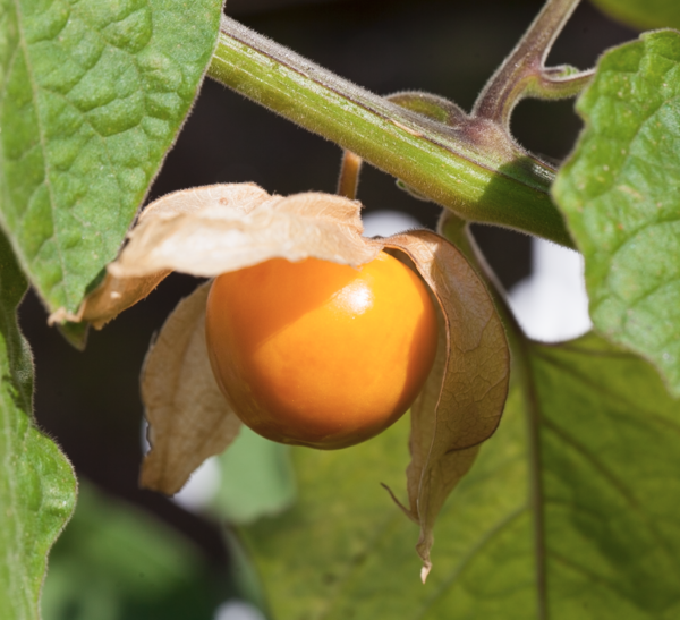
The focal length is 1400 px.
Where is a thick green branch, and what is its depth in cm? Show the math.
Location: (396, 137)
Endpoints: (219, 49), (566, 229)
Span in the image = √((566 - 219)² + (229 - 49)²) = 391 px
True span ≈ 3.1 cm
Depth = focal length · true span / span in the image = 1400 · 3.1 / 391 = 11.1 cm
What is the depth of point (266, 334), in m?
0.108
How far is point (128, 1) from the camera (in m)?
0.100
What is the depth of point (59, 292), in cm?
9.4
